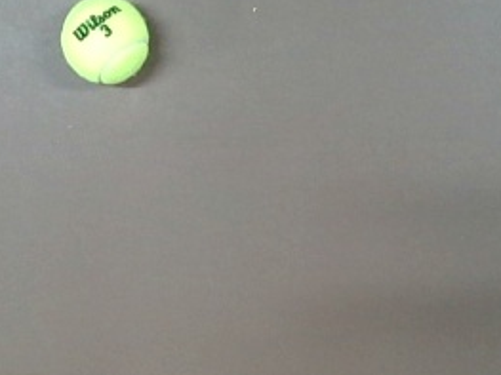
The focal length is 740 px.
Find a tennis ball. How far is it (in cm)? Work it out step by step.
Position in the image: (107, 40)
Edges: (61, 39), (147, 39)
Size in pixels = 147 - 61 = 86 px
Physical size ≈ 6.6 cm
Depth = focal length * physical size / size in pixels = 740 * 6.6 / 86 = 56.8 cm
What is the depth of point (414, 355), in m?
0.67
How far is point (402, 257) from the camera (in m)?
0.65
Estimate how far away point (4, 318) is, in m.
0.67
